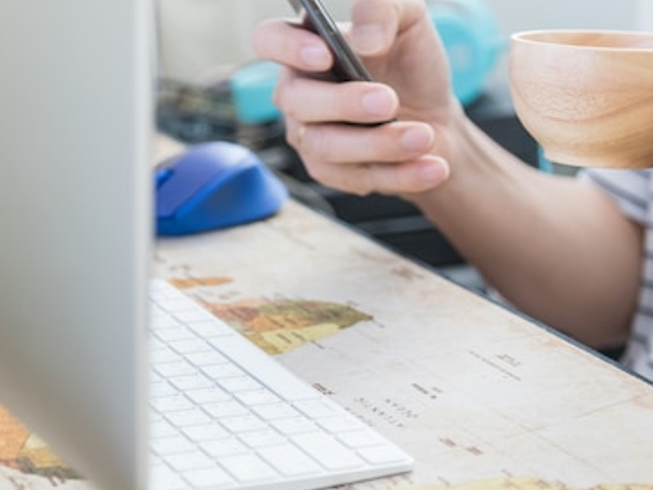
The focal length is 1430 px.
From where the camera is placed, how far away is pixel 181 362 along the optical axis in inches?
30.3

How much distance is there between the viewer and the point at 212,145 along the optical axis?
1108mm

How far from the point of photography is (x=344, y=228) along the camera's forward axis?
1071 millimetres

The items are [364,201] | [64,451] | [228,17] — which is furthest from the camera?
[228,17]

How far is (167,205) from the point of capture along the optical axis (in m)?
1.04

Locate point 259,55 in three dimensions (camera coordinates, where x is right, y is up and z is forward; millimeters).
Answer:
(-45, 129, 975)

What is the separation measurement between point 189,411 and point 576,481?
0.19 metres

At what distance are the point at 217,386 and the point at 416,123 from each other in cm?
31

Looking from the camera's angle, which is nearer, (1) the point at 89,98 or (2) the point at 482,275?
(1) the point at 89,98

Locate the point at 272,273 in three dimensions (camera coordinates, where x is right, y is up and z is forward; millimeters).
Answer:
(-36, -19, 965)

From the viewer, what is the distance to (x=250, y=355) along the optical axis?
79 centimetres

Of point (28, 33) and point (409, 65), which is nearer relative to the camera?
point (28, 33)

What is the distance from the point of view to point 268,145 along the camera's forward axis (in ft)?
4.73

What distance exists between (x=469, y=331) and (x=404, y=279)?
0.38 ft

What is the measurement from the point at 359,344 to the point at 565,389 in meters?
0.13

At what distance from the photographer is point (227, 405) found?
0.71 m

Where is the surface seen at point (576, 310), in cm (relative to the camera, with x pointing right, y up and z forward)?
(20, -5, 116)

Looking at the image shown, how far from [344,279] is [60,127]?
17.5 inches

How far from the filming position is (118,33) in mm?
485

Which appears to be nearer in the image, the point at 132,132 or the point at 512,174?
the point at 132,132

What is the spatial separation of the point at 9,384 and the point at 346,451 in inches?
6.2

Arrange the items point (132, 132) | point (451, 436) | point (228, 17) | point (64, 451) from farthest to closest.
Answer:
1. point (228, 17)
2. point (451, 436)
3. point (64, 451)
4. point (132, 132)

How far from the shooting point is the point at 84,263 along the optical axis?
53cm
